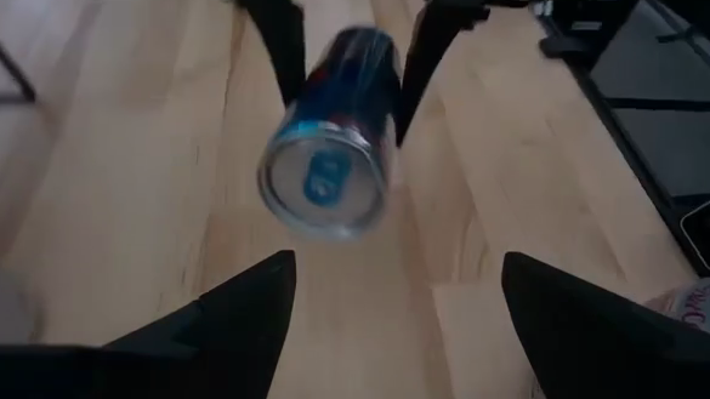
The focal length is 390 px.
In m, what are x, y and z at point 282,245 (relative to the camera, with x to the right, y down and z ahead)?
(-0.046, 0.030, 0.253)

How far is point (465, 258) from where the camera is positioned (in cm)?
25.9

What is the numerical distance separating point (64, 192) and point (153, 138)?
0.067 meters

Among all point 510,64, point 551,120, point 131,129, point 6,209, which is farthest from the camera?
point 510,64

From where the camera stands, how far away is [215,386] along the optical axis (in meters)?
0.062

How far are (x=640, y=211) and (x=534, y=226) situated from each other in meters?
0.095

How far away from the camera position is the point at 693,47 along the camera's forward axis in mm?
2082

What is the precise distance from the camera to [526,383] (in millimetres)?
216

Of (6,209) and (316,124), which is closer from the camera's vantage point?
(316,124)

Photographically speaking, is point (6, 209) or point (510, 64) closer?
point (6, 209)

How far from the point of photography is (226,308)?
0.070m

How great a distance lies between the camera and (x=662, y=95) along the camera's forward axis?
1.810 m

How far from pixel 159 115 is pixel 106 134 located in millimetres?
39

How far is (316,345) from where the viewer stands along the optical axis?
0.219 m

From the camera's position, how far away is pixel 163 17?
385 millimetres

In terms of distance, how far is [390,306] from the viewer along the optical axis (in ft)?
0.774

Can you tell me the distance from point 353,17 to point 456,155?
0.206 metres

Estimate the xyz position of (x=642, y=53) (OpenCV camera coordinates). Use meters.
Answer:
(1.513, -0.766, 2.005)

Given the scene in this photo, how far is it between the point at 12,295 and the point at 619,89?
2221 mm

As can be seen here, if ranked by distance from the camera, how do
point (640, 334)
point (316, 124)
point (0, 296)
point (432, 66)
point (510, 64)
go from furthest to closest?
point (510, 64)
point (0, 296)
point (432, 66)
point (316, 124)
point (640, 334)

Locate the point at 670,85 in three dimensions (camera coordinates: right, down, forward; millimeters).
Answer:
(1545, -559, 1861)

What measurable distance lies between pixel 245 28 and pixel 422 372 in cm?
34.5

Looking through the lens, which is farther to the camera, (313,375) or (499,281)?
(499,281)
